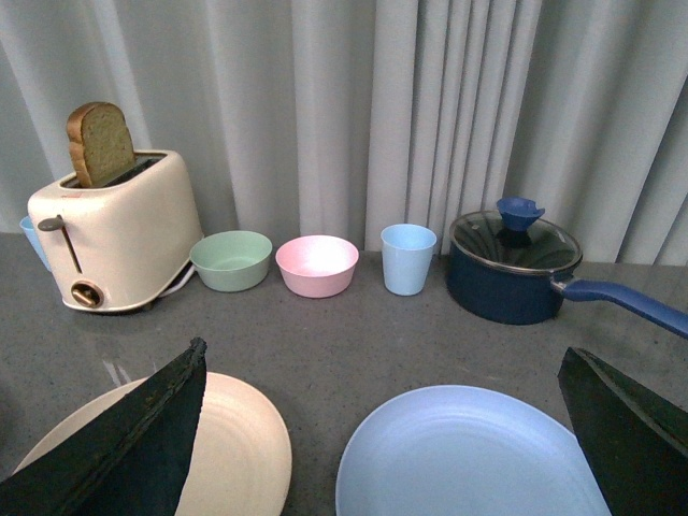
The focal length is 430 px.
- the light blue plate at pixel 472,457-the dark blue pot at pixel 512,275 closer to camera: The light blue plate
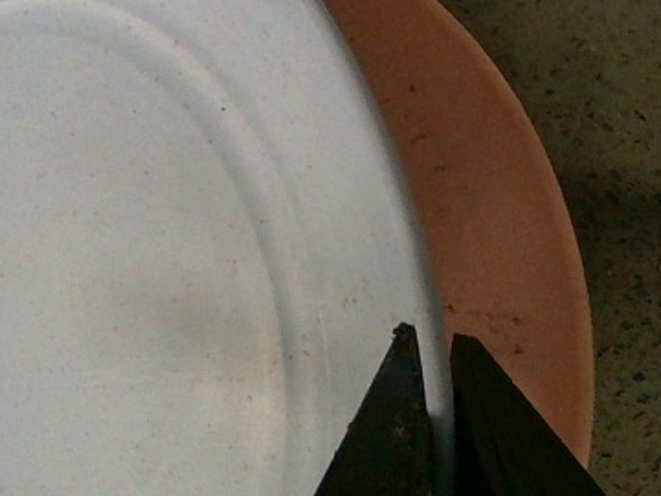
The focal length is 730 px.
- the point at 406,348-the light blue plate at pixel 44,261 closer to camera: The point at 406,348
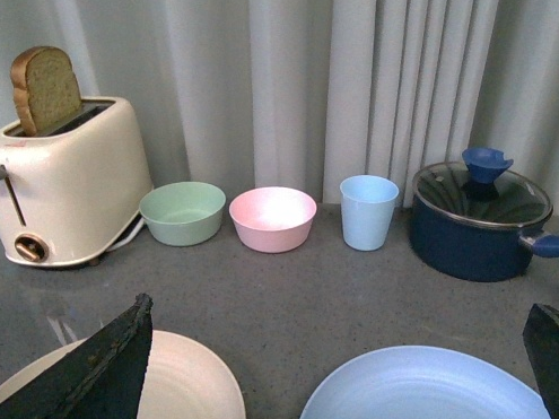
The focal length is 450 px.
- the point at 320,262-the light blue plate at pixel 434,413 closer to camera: The light blue plate at pixel 434,413
